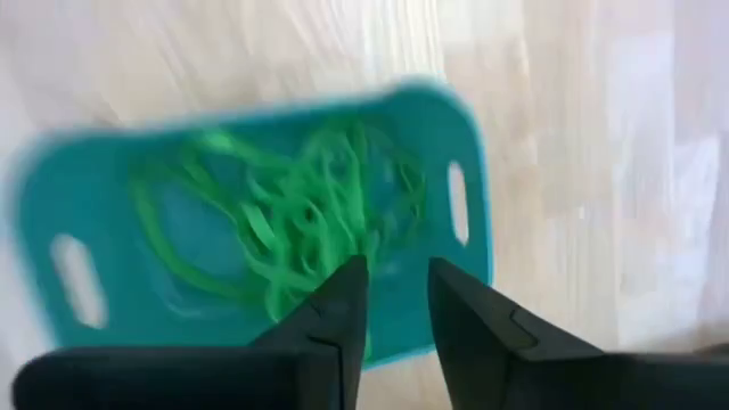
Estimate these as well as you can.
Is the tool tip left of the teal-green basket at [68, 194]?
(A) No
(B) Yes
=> A
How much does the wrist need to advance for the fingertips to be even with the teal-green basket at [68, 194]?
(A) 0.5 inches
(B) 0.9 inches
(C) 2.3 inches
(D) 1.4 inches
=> C
